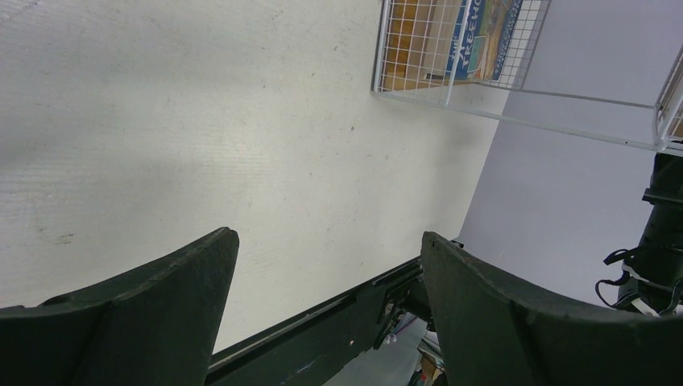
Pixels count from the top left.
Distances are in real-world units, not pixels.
Question: How far are the spot at (122, 202) and the spot at (83, 209) from each other? Answer in a sentence.
Answer: In the real scene, the spot at (122, 202) and the spot at (83, 209) are separated by 2.0 cm, point to point.

Question: Is it the spot at (440, 282) or the spot at (122, 202) that's farther from the camera? Answer in a sentence.
Answer: Out of the spot at (440, 282) and the spot at (122, 202), the one further from the camera is the spot at (122, 202).

Question: Can you tell if the spot at (122, 234) is closer to the camera than the spot at (196, 199)?
Answer: yes

Question: Need to know if the spot at (592, 15) is further from the camera than the spot at (83, 209).
Answer: yes

